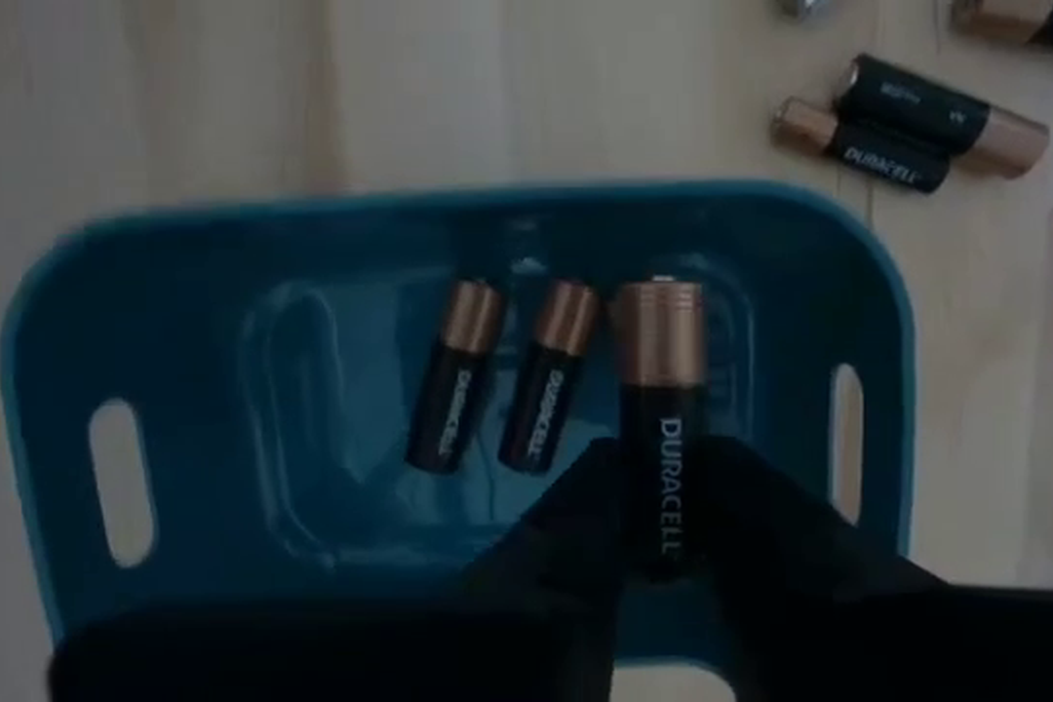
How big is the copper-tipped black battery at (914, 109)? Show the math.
Physical span: about 5.2 cm
Edges: (843, 82), (1040, 158)
Span in the image = sqrt((1040 - 843)^2 + (158 - 82)^2) = 211 px
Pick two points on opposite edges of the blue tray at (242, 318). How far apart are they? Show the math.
Physical span: about 15.6 cm
Edges: (10, 436), (912, 338)
Span in the image = sqrt((912 - 10)^2 + (436 - 338)^2) = 907 px
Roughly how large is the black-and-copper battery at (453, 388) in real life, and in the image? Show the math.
Physical span: about 4.7 cm
Edges: (430, 470), (483, 284)
Span in the image = sqrt((483 - 430)^2 + (470 - 284)^2) = 193 px
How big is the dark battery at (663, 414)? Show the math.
Physical span: about 4.4 cm
Edges: (658, 279), (671, 579)
Span in the image = sqrt((671 - 658)^2 + (579 - 279)^2) = 300 px
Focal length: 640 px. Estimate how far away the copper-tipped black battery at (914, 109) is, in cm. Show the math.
Distance from the camera = focal length * physical span / span in the image = 640 * 5.2 / 211 = 15.8 cm
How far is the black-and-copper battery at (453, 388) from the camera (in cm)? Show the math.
Distance from the camera = focal length * physical span / span in the image = 640 * 4.7 / 193 = 15.6 cm
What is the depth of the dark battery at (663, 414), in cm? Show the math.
Distance from the camera = focal length * physical span / span in the image = 640 * 4.4 / 300 = 9.4 cm
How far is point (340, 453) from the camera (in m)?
0.170
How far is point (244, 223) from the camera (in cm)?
10.6
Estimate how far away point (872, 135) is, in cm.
15.3
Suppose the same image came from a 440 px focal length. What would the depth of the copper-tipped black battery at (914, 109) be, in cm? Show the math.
Distance from the camera = focal length * physical span / span in the image = 440 * 5.2 / 211 = 10.8 cm
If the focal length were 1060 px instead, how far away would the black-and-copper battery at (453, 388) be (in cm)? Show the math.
Distance from the camera = focal length * physical span / span in the image = 1060 * 4.7 / 193 = 25.8 cm
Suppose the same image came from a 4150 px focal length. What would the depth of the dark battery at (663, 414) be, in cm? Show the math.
Distance from the camera = focal length * physical span / span in the image = 4150 * 4.4 / 300 = 60.9 cm
